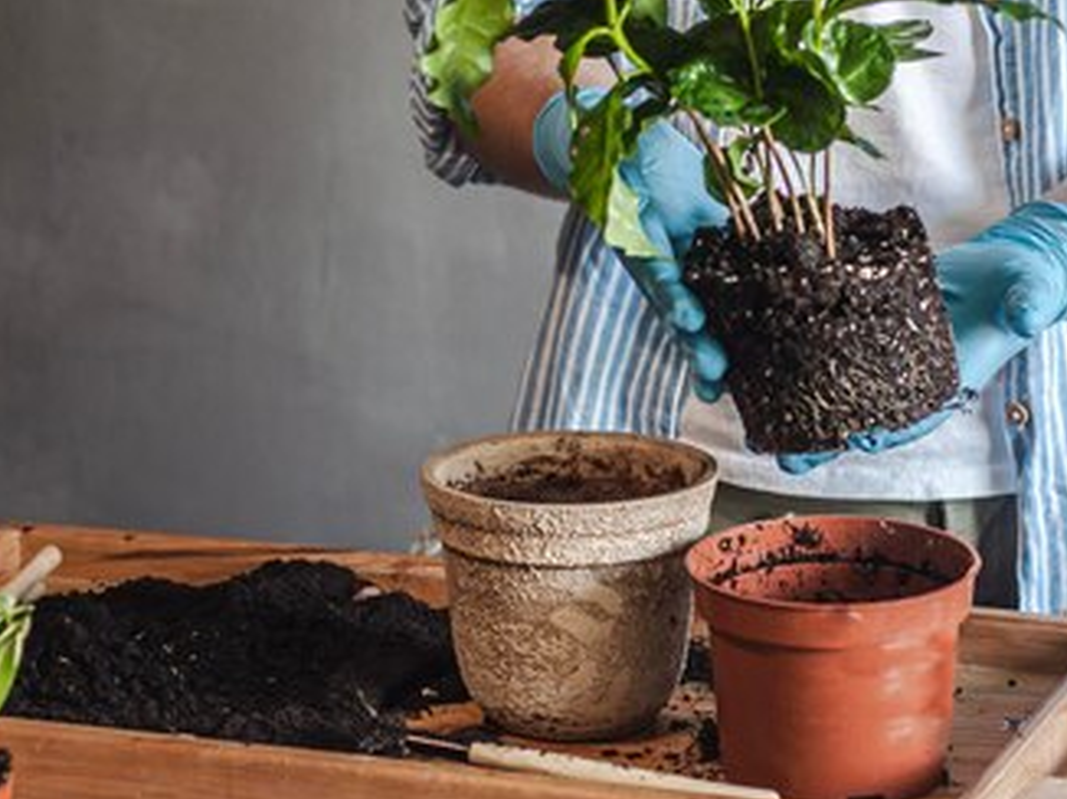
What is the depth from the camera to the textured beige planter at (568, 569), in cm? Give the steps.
Opposite edges: (568, 431), (568, 743)
True span parallel to the image plane ≈ 16.6 cm
Apparent span = 743 − 431 = 312 px
Focal length ≈ 2550 px
Depth = focal length × true span ÷ apparent span = 2550 × 16.6 ÷ 312 = 135.7 cm
